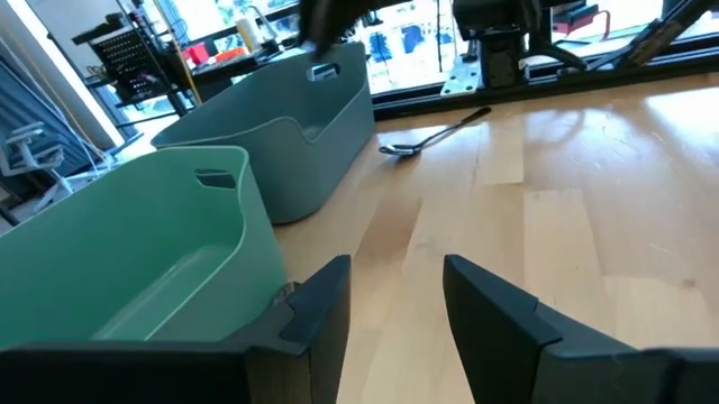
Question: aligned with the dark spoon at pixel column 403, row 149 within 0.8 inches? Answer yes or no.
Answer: No.

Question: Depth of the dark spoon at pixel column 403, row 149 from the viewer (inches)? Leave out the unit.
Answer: 17.2

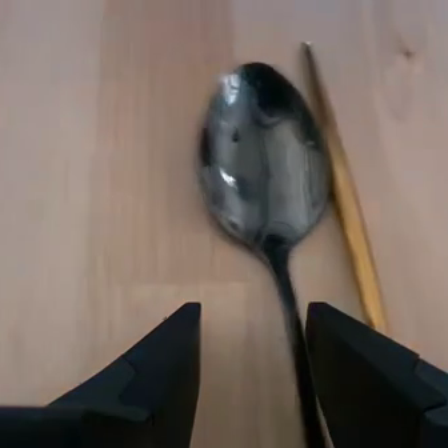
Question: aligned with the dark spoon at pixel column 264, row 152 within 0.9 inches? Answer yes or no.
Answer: No.

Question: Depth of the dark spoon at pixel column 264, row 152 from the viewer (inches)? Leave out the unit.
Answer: 4.8

